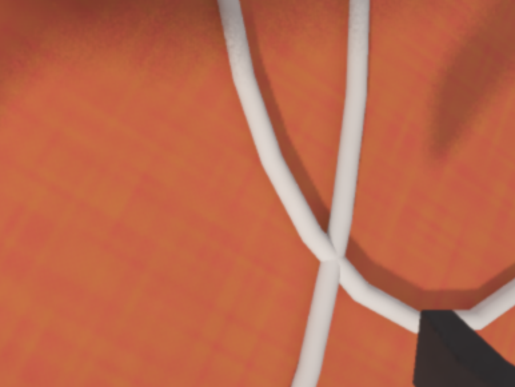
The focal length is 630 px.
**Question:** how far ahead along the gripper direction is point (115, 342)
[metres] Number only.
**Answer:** 0.022

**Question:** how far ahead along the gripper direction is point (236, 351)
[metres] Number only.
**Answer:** 0.028

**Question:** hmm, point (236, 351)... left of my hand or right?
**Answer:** right

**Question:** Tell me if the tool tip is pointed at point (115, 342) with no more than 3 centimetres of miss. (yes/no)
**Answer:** Yes

